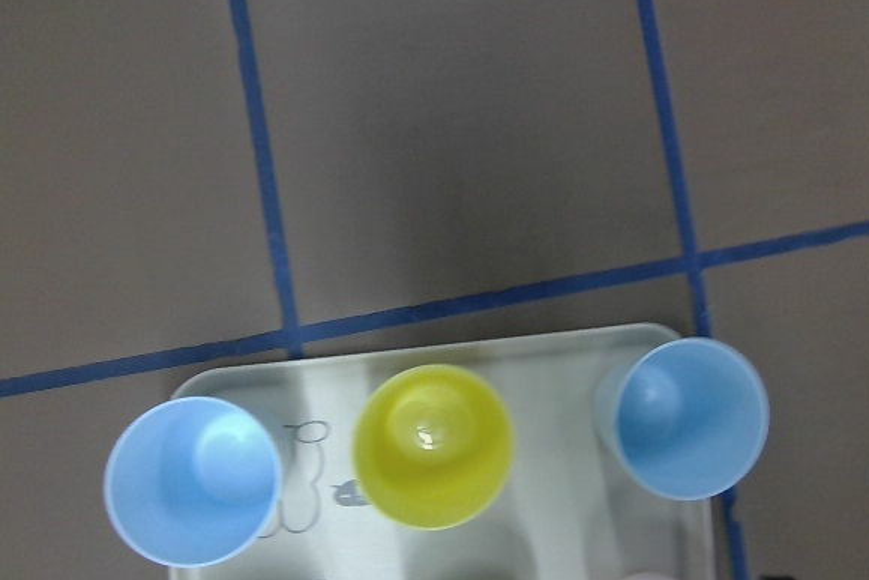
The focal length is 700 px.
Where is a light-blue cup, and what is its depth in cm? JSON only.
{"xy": [191, 480], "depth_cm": 37.9}
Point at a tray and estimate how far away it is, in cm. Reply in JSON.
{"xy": [568, 528], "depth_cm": 41.3}
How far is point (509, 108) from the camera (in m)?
0.42
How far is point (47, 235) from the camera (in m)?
0.39
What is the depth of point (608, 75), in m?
0.42
